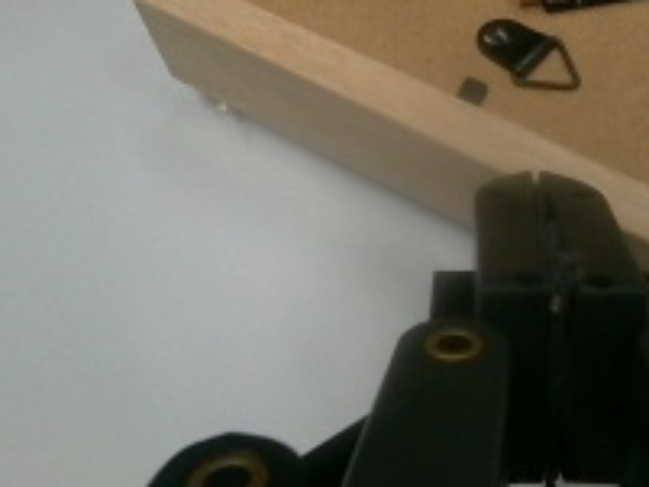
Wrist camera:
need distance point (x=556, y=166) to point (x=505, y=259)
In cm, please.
~4.2 cm
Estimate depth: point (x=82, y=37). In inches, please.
~8.0 in
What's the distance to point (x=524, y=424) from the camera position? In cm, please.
~7.3 cm
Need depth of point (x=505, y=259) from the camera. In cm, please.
~7.6 cm
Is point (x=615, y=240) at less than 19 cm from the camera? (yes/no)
Yes
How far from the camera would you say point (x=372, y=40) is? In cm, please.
~15.2 cm
